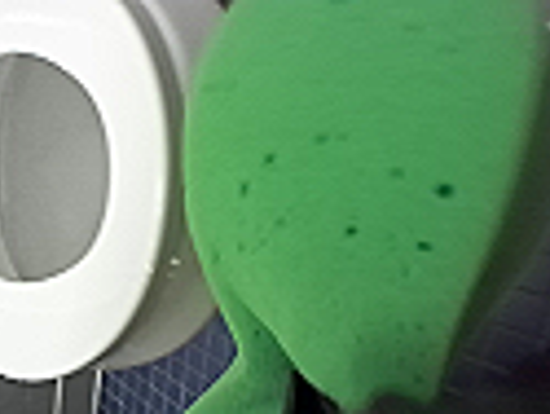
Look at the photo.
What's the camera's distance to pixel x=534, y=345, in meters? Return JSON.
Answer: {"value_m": 0.475}
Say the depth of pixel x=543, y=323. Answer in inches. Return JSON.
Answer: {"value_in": 18.4}
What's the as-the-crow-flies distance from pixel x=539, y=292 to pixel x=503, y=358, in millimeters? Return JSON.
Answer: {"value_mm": 96}
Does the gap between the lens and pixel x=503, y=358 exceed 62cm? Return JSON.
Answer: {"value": false}
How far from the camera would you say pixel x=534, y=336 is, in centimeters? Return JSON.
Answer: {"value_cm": 47.4}
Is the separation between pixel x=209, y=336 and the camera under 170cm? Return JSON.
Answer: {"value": true}
